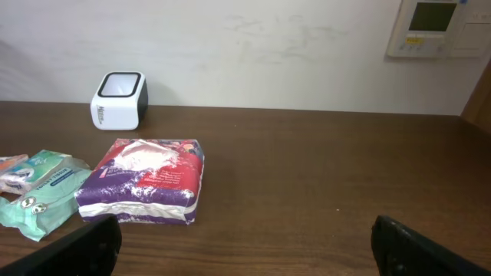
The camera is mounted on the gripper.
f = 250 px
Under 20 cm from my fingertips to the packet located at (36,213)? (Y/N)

N

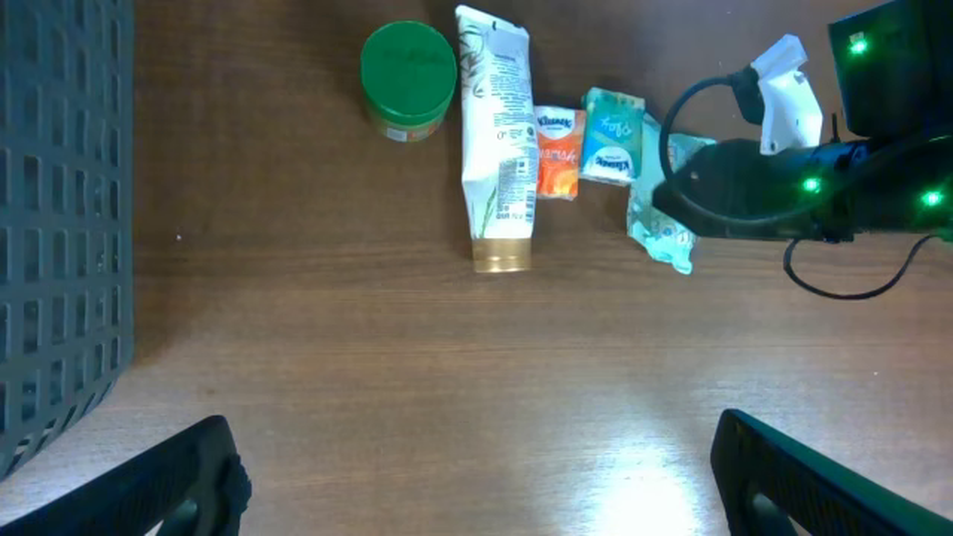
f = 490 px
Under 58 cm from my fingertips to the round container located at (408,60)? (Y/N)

Y

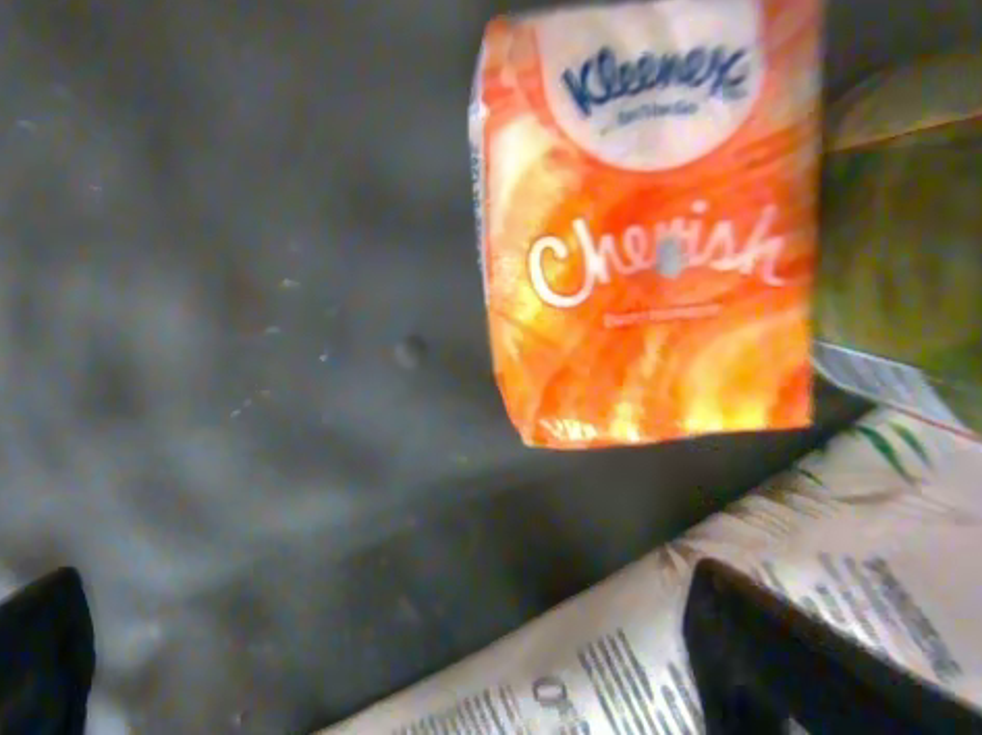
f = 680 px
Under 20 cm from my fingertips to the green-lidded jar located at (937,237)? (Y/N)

Y

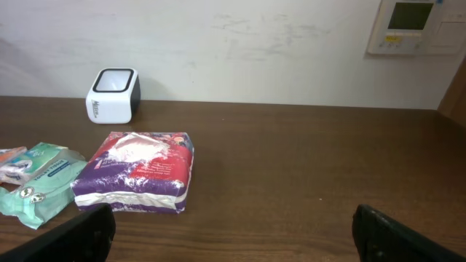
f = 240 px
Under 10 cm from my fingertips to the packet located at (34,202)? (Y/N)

N

